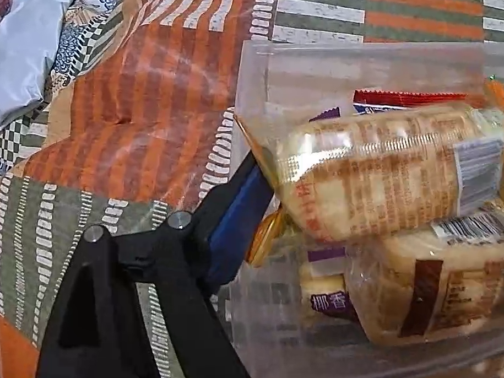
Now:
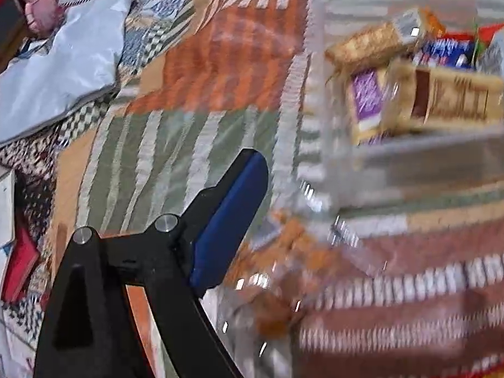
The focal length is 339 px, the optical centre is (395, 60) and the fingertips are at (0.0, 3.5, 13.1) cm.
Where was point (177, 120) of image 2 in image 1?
[73, 202]
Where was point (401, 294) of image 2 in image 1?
out of view
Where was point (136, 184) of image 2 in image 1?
[39, 280]
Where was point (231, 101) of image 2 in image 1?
[136, 183]
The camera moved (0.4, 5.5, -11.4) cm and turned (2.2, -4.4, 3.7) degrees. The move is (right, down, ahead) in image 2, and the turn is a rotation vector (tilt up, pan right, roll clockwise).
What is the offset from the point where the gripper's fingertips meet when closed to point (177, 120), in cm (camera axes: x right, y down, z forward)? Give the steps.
Match in image 1: (73, 202)
Lens distortion: too large to triangulate
Depth by eye ≈ 24.9 cm
Right of the camera ≈ -19.1 cm
Down from the camera ≈ 5.3 cm
From the fingertips = (right, down, depth) - fingertips = (-19.1, 5.3, 24.9) - (0.0, 3.5, 13.1) = (-19.1, 1.8, 11.8) cm
Between the fingers? no
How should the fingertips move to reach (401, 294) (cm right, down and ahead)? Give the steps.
Match in image 1: out of view, so can't triangulate
Depth by eye ≈ 17.2 cm
Right of the camera ≈ 0.3 cm
Down from the camera ≈ 14.3 cm
From the fingertips = (right, down, depth) - fingertips = (0.3, 14.3, 17.2) - (0.0, 3.5, 13.1) = (0.3, 10.8, 4.1) cm
Between the fingers? no
